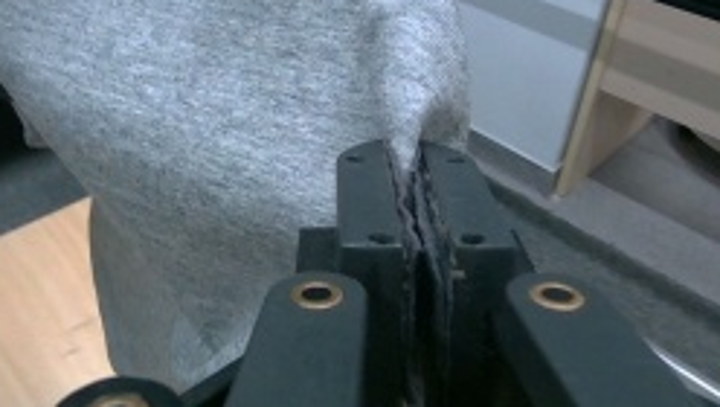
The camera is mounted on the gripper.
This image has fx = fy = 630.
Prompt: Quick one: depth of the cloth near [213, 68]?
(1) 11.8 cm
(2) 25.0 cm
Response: 1

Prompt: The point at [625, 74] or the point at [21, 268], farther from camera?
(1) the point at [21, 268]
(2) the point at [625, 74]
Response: 2

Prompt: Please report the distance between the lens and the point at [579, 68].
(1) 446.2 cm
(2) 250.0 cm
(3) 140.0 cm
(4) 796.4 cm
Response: 3

